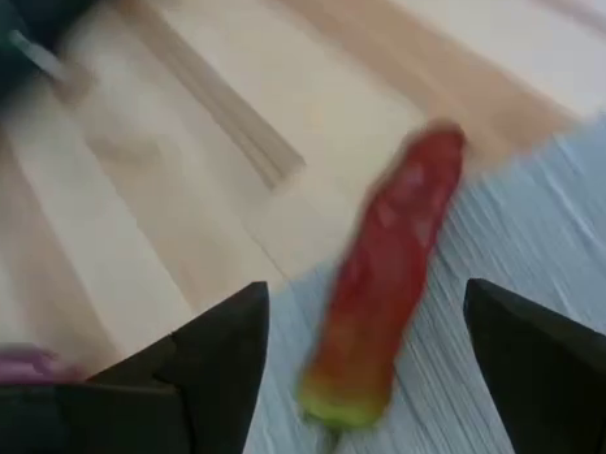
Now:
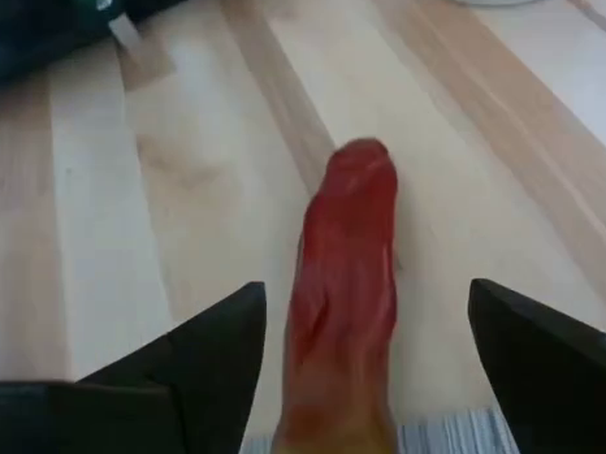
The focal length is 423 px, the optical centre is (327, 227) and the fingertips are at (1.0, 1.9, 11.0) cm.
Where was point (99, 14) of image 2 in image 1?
[16, 49]
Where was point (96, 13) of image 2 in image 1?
[14, 49]
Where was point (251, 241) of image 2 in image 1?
[214, 201]
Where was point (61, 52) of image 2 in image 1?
[0, 97]
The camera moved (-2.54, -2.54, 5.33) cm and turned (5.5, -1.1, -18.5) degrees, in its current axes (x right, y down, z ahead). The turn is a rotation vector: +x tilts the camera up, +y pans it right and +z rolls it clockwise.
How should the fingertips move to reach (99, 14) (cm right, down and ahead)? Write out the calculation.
Same point in image 1: (16, 49)
Lens distortion: small
Without the rotation = (16, 49) rotated by (-5.5, 1.1, 18.5) degrees = (103, 14)
Parallax in x = 103 - 99 = 4 px, too small to triangulate
Depth ~ 22.8 cm
Right of the camera ~ -12.5 cm
Down from the camera ~ -11.6 cm
From the fingertips = (right, down, depth) - fingertips = (-12.5, -11.6, 22.8) - (1.0, 1.9, 11.0) = (-13.5, -13.5, 11.8) cm
Between the fingers? no
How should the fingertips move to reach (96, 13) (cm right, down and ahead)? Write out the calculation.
Same point in image 1: (14, 49)
Lens distortion: small
Without the rotation = (14, 49) rotated by (-5.5, 1.1, 18.5) degrees = (102, 14)
Parallax in x = 102 - 96 = 6 px, too small to triangulate
Depth ~ 22.8 cm
Right of the camera ~ -12.6 cm
Down from the camera ~ -11.7 cm
From the fingertips = (right, down, depth) - fingertips = (-12.6, -11.7, 22.8) - (1.0, 1.9, 11.0) = (-13.6, -13.6, 11.8) cm
Between the fingers? no
